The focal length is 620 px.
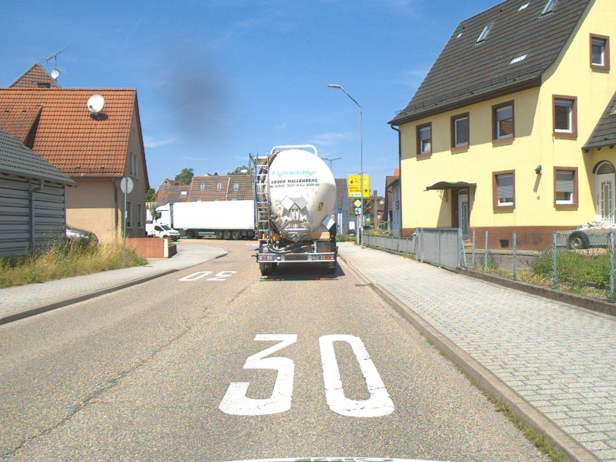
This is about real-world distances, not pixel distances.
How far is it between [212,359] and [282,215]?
10.8m

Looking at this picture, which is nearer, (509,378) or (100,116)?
(509,378)

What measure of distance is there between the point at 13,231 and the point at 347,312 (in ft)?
39.2

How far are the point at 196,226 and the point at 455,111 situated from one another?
45.2m

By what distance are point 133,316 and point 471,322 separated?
5814 mm

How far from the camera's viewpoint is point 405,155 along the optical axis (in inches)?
1336

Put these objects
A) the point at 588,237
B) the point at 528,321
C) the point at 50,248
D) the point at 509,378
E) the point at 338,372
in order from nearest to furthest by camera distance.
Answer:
1. the point at 509,378
2. the point at 338,372
3. the point at 528,321
4. the point at 588,237
5. the point at 50,248

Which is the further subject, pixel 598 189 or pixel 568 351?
pixel 598 189

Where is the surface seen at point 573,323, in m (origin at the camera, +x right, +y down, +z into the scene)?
(3.64, 1.20, 8.49)

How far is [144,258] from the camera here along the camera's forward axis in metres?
27.1

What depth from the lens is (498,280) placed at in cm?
1423

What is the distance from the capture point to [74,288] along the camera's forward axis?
15.1 m

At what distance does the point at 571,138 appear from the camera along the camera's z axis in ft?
84.6

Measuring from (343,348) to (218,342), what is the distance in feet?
5.57

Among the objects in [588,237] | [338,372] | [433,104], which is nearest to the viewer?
[338,372]

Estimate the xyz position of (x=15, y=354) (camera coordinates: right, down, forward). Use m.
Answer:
(-3.61, 1.44, 7.68)

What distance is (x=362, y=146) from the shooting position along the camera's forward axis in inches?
1476

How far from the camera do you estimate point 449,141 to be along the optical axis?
99.9 ft

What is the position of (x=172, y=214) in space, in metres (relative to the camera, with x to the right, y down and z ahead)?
(-15.81, -1.86, 72.48)

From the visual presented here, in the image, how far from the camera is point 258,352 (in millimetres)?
7691

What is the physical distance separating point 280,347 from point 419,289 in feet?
20.9

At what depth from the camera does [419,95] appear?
113 ft

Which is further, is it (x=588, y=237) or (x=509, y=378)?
(x=588, y=237)
